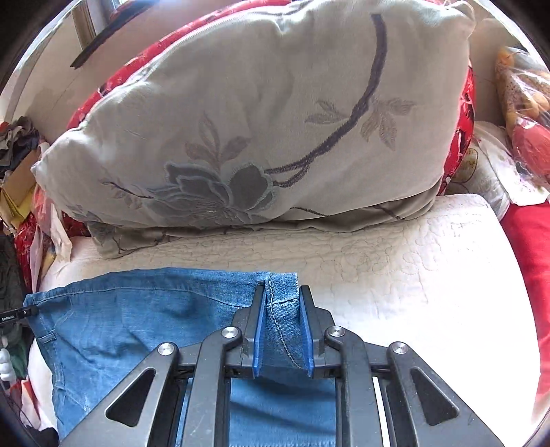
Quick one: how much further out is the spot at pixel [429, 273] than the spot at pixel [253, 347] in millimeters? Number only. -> 119
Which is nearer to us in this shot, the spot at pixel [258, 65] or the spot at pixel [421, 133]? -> spot at pixel [258, 65]
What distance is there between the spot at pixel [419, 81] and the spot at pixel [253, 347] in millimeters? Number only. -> 197
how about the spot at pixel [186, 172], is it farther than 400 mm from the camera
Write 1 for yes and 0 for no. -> 0
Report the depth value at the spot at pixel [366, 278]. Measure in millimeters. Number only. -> 208
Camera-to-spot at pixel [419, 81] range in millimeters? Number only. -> 100
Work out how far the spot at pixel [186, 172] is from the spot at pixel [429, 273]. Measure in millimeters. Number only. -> 275
